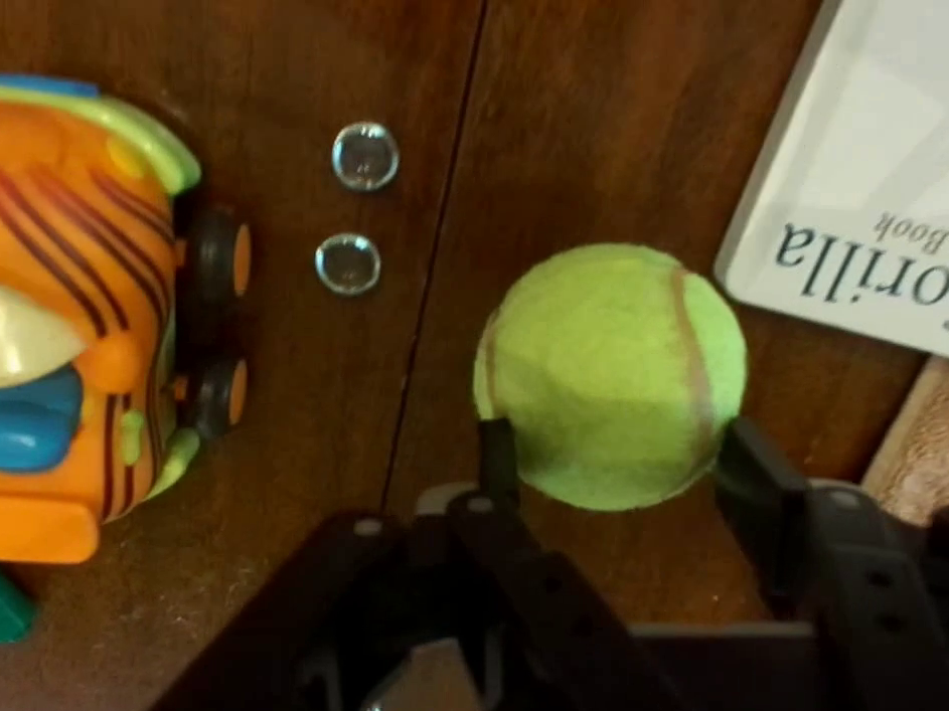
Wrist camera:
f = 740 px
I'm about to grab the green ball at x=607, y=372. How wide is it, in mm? 55 millimeters
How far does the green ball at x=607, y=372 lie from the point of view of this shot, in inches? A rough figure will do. 6 inches
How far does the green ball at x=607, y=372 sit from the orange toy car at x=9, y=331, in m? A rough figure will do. 0.13 meters
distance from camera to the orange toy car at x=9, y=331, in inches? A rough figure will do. 6 inches
